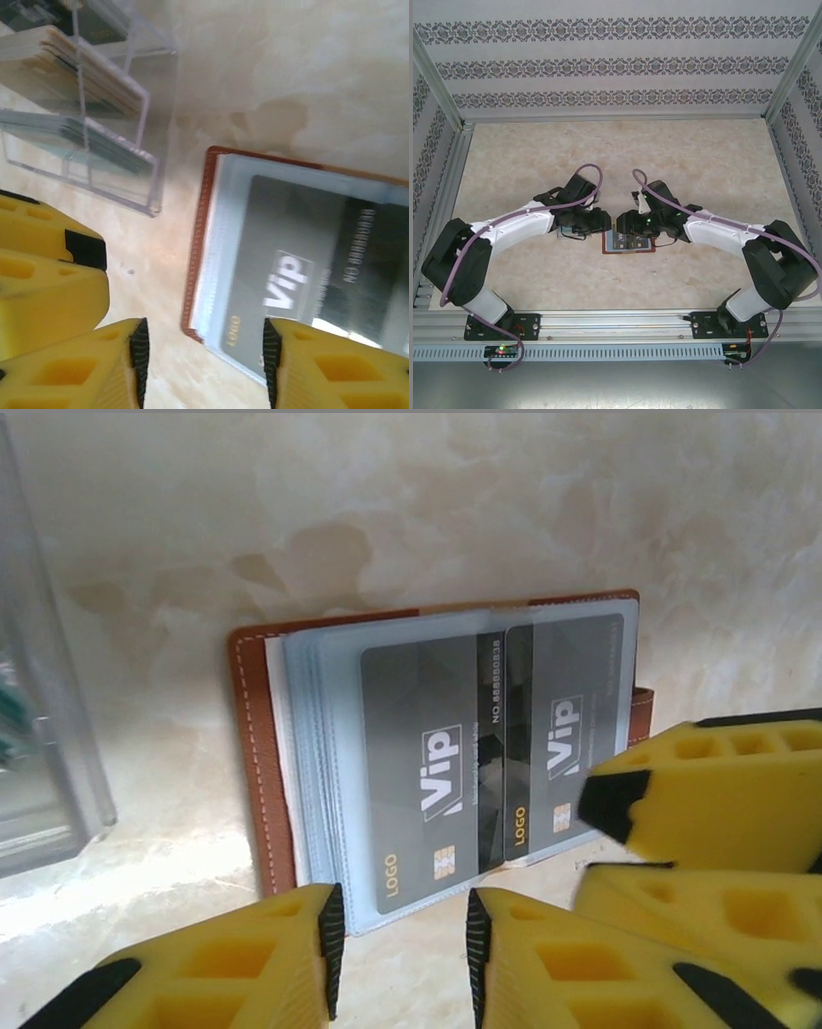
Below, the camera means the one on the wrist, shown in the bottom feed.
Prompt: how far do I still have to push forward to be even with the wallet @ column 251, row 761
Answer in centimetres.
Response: 5.0

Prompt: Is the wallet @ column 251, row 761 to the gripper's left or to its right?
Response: left

